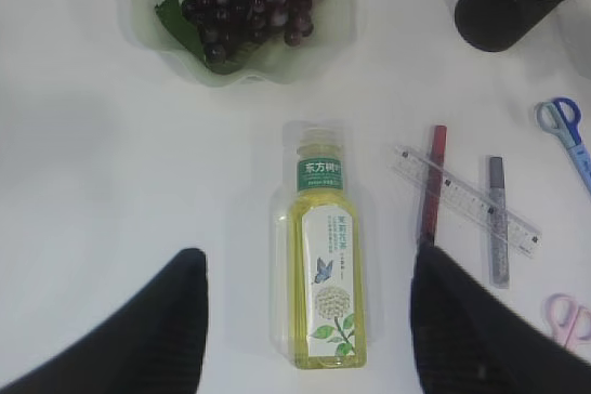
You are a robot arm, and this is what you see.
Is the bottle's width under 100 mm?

yep

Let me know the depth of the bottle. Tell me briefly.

Estimated at 423 mm.

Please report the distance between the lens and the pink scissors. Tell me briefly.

Roughly 515 mm.

